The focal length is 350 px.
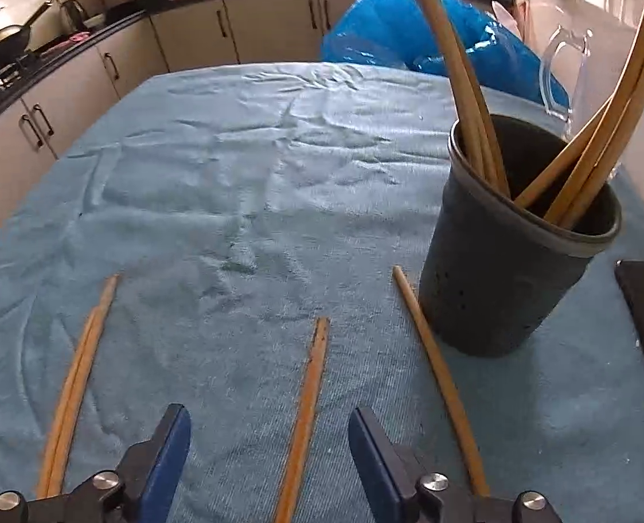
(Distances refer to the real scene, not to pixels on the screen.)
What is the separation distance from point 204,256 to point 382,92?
284 millimetres

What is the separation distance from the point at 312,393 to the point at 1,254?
0.33 meters

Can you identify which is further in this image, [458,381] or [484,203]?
[458,381]

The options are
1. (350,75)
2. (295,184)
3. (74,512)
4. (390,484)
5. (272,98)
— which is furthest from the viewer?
(350,75)

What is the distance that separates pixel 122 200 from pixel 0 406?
0.20m

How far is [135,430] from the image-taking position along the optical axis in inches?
5.87

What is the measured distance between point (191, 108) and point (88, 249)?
0.22m

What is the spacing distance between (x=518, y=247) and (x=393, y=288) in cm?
9.8

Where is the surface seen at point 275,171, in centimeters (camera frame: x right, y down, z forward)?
(-3.5, -7.3, 27.6)

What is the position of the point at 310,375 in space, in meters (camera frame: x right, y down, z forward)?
(-0.005, 0.057, 0.169)

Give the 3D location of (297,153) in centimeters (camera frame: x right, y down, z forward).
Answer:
(-1.9, -9.2, 29.1)

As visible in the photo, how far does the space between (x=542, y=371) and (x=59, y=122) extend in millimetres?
1291

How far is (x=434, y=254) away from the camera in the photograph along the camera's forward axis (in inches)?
6.65

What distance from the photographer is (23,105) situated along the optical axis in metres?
0.69

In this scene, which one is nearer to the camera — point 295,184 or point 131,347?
point 131,347

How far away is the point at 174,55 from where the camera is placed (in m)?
1.30

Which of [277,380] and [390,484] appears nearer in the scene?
[390,484]

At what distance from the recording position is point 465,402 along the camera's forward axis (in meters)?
0.16

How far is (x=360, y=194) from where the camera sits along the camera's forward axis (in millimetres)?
254

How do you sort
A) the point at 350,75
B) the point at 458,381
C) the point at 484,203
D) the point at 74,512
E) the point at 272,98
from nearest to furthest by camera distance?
the point at 74,512 < the point at 484,203 < the point at 458,381 < the point at 272,98 < the point at 350,75

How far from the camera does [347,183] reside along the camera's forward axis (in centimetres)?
26.2

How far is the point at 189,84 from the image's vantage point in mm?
432

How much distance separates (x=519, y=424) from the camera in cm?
14.9
